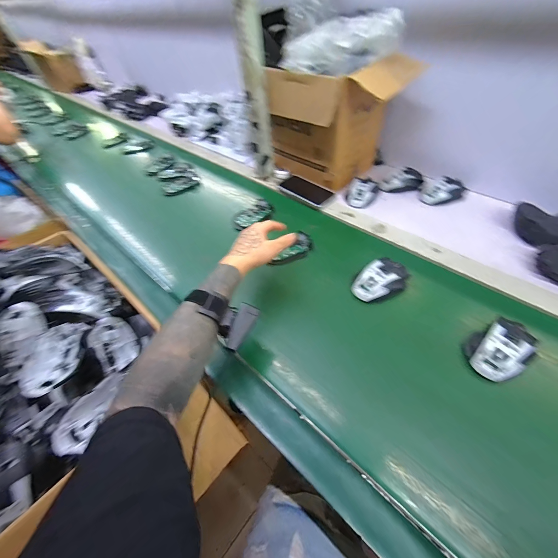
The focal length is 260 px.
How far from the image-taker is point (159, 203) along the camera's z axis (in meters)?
0.744

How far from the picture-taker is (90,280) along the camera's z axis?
52.3 centimetres

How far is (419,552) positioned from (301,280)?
0.413m

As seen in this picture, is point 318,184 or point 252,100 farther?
point 318,184

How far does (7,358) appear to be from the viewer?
1.240ft

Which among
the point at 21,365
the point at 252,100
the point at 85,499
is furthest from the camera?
the point at 252,100

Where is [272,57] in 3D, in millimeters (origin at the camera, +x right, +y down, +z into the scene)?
(-15, -502, 581)

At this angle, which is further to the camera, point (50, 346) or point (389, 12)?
point (389, 12)

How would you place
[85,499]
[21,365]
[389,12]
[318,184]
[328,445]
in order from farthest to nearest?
[318,184] → [389,12] → [21,365] → [328,445] → [85,499]

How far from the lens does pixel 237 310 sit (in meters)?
0.370

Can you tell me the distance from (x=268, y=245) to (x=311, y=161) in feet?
1.258

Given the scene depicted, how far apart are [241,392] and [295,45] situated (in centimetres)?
65.8

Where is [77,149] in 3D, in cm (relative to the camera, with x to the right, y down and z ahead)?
(-80.1, -51.5, 102.0)

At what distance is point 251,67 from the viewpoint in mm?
551

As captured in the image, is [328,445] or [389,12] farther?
[389,12]

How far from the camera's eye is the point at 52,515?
0.170 m

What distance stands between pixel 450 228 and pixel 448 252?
94 mm

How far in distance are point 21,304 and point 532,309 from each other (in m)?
0.847

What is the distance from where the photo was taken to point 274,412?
1.243 ft

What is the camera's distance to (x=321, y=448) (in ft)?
1.144

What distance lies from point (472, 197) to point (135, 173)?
3.301 feet

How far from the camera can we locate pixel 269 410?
0.380m

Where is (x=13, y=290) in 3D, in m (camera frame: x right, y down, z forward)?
(-0.470, 0.020, 0.453)
